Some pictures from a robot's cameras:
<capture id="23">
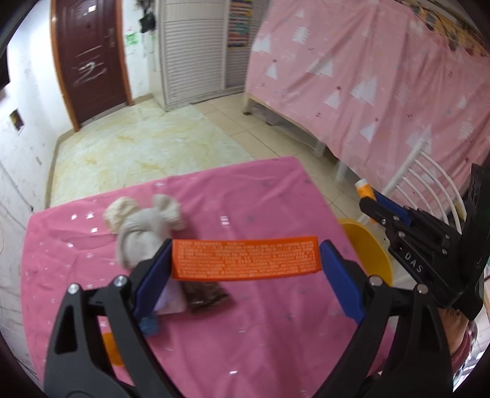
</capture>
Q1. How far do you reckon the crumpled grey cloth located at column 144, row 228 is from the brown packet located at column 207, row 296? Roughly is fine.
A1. The distance is about 10 cm.

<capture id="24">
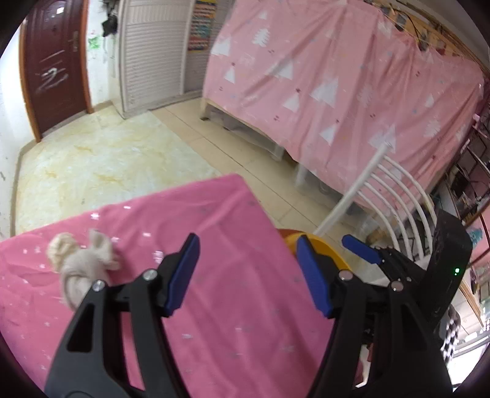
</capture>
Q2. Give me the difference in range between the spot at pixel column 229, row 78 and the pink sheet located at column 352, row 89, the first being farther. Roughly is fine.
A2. Estimated 46 cm.

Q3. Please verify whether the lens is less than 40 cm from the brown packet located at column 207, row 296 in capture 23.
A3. Yes

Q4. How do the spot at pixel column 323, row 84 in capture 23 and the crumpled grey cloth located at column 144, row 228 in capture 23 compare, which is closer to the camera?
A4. The crumpled grey cloth located at column 144, row 228 in capture 23 is the nearer one.

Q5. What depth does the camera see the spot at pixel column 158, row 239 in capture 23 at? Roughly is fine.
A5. About 17 cm from the camera.

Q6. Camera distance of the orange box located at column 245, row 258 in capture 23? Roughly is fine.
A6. Looks like 10 cm.

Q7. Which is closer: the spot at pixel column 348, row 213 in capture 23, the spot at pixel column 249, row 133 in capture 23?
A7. The spot at pixel column 348, row 213 in capture 23 is closer.

